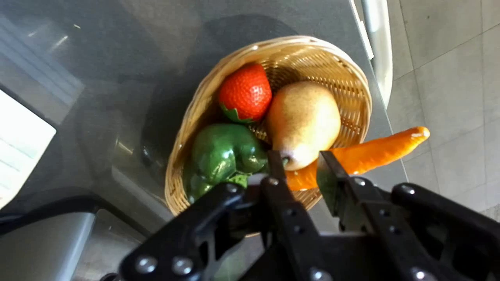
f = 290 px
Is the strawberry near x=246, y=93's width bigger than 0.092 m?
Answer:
no
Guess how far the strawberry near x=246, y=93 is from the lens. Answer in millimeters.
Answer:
I'd estimate 210 mm.
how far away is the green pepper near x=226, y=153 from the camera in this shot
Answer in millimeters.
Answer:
Roughly 207 mm.
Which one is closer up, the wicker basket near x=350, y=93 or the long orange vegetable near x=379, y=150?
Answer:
The long orange vegetable is closer to the camera.
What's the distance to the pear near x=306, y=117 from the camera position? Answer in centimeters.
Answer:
It's roughly 20.9 cm from the lens.
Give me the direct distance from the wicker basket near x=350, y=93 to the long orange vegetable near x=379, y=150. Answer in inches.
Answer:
It's about 2.1 in.
